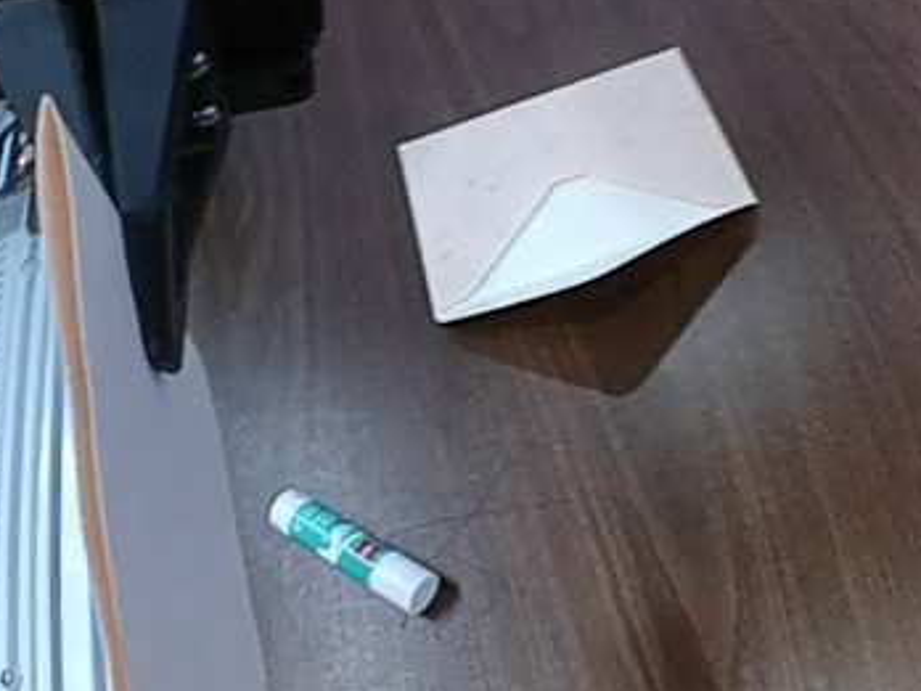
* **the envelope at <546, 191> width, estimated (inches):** 6.3
